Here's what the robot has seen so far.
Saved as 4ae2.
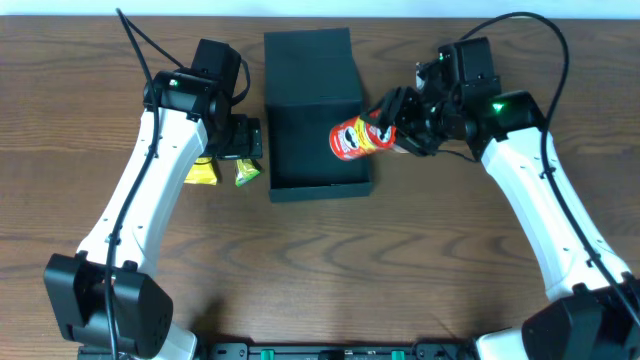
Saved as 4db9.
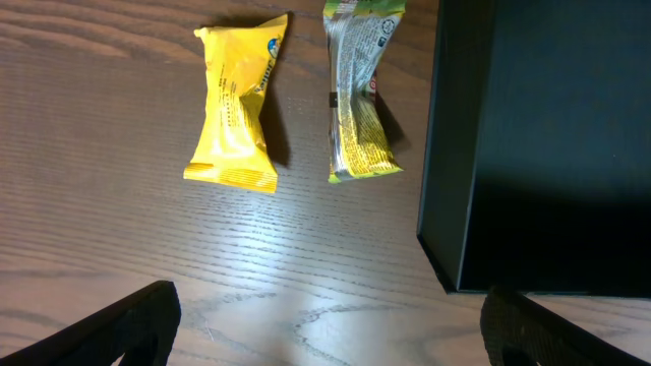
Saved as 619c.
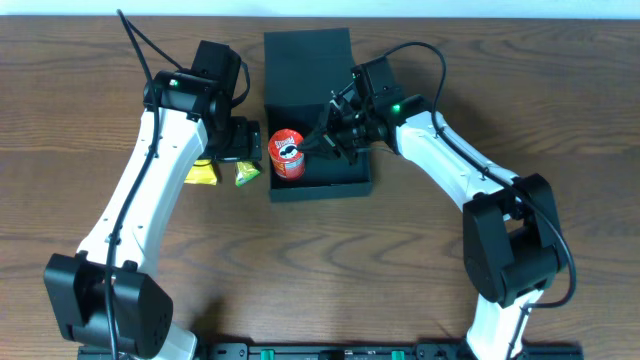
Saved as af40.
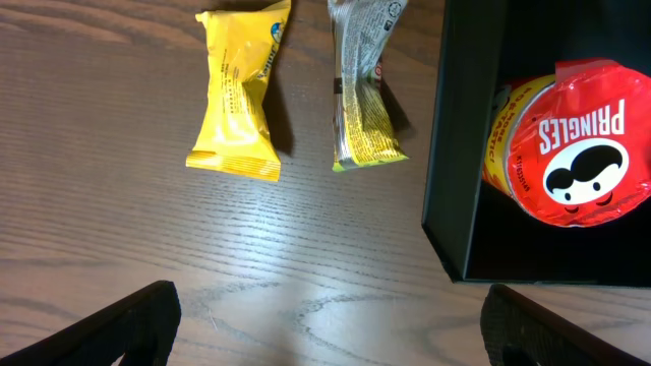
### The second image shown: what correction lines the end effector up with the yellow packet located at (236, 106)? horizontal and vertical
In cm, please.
left 6 cm; up 3 cm

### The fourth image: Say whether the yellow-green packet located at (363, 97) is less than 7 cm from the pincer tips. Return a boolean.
false

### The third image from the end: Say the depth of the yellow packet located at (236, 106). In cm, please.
20 cm

